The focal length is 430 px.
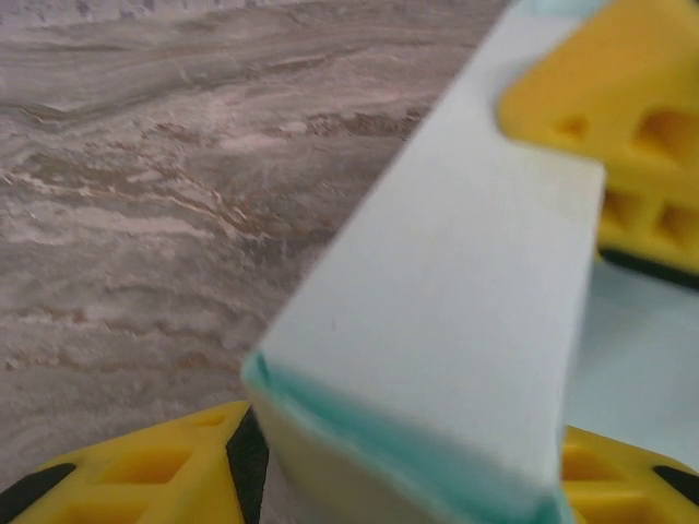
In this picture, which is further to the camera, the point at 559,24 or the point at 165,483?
the point at 559,24

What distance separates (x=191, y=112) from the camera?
0.267 metres

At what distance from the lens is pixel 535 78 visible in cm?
9.2

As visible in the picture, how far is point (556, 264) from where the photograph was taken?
2.65 inches

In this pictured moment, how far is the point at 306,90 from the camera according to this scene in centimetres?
30.1

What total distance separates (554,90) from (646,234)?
1.44 inches

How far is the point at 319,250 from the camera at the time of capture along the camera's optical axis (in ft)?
0.668

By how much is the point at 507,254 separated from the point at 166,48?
33.9 cm

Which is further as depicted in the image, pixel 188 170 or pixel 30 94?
pixel 30 94

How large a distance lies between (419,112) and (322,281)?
25.9 centimetres

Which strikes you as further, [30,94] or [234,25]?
[234,25]

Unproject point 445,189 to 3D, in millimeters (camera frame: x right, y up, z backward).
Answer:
(17, 14, -80)

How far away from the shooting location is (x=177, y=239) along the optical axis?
0.651ft

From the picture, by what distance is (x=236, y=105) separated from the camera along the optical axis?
27.8 centimetres

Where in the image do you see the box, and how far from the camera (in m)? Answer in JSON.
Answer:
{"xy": [459, 284], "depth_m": 0.065}

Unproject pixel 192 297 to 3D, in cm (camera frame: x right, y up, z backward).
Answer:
(-6.8, -1.5, -17.9)

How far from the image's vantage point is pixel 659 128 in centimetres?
8.1

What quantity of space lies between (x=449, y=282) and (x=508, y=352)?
14mm
